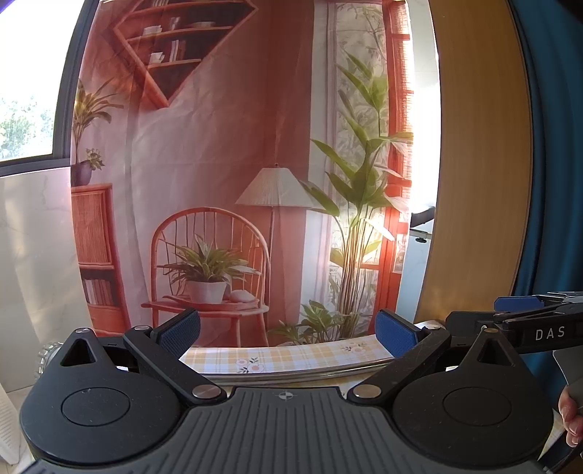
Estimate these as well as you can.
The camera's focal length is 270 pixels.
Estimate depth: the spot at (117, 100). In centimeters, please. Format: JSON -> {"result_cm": 69}
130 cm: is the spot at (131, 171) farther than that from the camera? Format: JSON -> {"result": false}
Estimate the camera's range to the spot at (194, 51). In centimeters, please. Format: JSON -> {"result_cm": 68}
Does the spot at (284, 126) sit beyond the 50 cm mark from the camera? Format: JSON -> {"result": true}
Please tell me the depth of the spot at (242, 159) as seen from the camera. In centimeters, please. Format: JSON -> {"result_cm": 80}
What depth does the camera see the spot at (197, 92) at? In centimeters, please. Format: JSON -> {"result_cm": 72}
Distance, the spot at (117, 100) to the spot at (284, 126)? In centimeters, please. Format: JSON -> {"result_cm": 58}
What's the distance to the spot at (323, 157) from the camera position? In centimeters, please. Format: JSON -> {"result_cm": 83}
